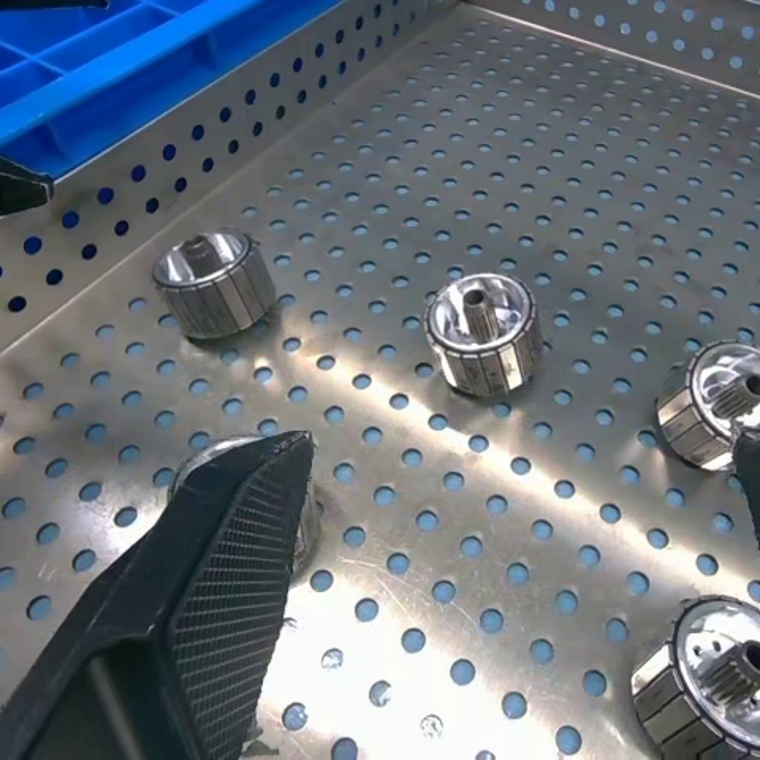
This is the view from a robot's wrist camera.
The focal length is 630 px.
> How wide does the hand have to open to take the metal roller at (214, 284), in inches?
1.5 inches.
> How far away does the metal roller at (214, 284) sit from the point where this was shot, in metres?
0.217 metres.
